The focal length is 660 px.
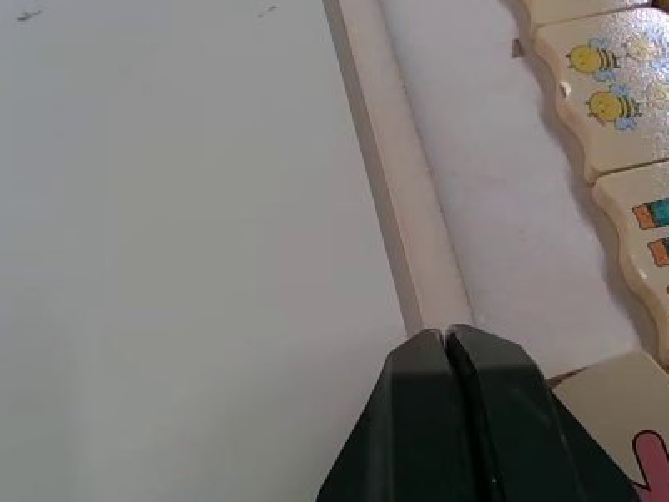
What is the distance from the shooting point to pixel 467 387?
0.079 m

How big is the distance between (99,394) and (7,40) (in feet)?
0.291

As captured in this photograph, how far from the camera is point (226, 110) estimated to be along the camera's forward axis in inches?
5.53

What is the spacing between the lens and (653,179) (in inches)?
4.55

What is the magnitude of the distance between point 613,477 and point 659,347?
0.156 feet

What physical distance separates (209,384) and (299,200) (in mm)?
39

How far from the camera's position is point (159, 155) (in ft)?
0.452

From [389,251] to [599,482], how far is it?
0.211ft

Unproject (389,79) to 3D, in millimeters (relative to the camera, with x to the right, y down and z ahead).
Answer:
(12, -35, 137)

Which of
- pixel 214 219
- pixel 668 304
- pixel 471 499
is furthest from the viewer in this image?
pixel 214 219

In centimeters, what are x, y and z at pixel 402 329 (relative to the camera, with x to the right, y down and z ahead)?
(1.2, 1.4, 11.5)

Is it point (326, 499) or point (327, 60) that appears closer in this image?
point (326, 499)

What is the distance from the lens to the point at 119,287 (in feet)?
0.413

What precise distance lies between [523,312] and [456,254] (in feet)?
0.053

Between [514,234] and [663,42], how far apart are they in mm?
52

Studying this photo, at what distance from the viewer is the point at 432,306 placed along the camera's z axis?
0.377ft

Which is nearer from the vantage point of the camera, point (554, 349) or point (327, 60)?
point (554, 349)

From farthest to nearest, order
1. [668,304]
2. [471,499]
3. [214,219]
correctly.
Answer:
[214,219]
[668,304]
[471,499]

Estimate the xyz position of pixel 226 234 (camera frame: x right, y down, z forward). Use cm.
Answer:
(-2.0, -0.3, 12.8)

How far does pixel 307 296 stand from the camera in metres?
0.120

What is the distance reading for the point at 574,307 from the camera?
0.111 meters

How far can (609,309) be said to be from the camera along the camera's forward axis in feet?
0.358
